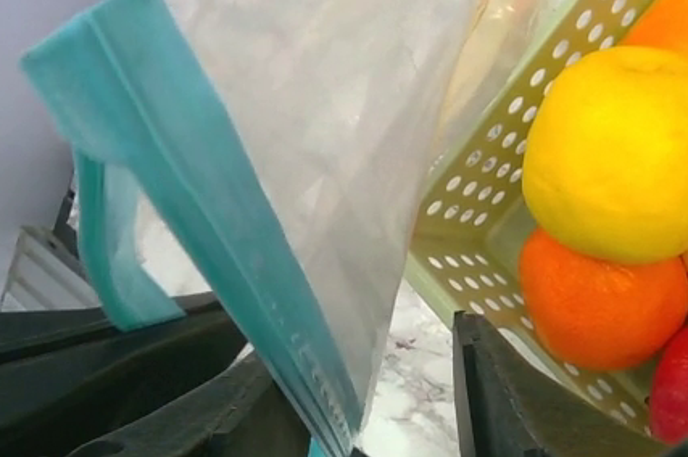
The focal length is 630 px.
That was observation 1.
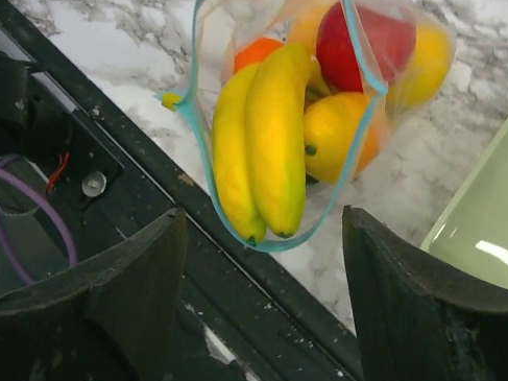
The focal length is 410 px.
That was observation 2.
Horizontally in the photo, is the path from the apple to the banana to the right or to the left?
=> left
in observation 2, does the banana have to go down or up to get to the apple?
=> up
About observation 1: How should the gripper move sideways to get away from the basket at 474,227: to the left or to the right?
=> left
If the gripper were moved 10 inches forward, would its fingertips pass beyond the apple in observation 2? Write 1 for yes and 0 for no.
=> 1
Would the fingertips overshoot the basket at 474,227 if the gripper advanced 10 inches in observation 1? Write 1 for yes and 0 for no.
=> 1
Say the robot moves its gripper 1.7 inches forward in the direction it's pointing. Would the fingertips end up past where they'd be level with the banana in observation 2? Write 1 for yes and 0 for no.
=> 0
